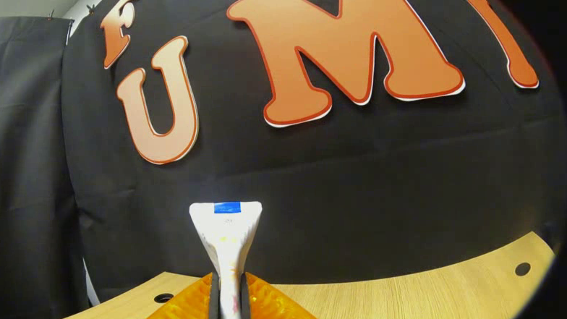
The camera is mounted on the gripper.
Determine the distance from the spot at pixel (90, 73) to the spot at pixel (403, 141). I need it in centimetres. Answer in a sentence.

Going straight from the spot at pixel (90, 73) to the spot at pixel (403, 141) covers 92.9 centimetres.

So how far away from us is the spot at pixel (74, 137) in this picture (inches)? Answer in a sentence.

The estimated depth of the spot at pixel (74, 137) from the camera is 21.1 inches.

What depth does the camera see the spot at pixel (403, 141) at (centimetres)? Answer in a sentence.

The spot at pixel (403, 141) lies at roughly 33.7 centimetres from the camera.

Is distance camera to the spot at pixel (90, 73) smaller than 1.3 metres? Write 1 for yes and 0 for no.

1

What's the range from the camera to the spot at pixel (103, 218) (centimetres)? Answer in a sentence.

From the lens, the spot at pixel (103, 218) is about 54.5 centimetres away.

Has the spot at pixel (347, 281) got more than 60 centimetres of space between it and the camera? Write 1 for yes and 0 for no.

0

